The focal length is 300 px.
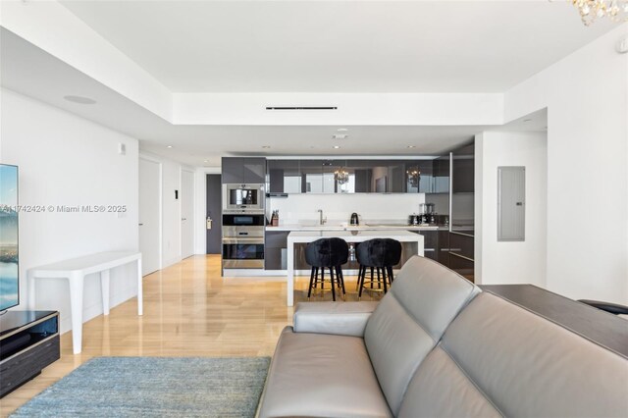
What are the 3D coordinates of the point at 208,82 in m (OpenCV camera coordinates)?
(-1.19, -1.42, 3.37)

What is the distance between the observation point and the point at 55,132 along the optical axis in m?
3.07

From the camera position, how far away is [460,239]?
4867 millimetres

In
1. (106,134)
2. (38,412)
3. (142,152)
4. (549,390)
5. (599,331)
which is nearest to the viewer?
(549,390)

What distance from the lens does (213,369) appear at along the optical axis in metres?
2.39

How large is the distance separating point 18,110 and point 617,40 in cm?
504

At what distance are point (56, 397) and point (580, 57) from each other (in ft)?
16.3

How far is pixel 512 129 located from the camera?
13.1ft

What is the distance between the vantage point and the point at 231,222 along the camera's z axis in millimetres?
5699

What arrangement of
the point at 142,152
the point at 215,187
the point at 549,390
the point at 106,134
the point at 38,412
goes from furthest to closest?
the point at 215,187 > the point at 142,152 > the point at 106,134 > the point at 38,412 > the point at 549,390

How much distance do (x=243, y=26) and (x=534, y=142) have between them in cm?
410

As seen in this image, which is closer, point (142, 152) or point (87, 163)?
point (87, 163)

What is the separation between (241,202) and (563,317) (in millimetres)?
5015

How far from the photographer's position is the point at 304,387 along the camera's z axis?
1.39 m

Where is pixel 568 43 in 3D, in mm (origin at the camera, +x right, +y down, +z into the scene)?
(2203, -1430, 2590)

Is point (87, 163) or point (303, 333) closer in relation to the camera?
point (303, 333)

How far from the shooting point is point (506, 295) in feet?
6.13

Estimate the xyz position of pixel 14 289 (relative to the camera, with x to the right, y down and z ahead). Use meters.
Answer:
(-2.35, 0.63, 2.35)

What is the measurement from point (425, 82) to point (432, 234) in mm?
3130

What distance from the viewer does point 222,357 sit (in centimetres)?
259

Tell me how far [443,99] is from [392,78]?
908mm

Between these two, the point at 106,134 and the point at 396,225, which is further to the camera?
the point at 396,225

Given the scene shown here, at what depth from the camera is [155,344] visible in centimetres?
286
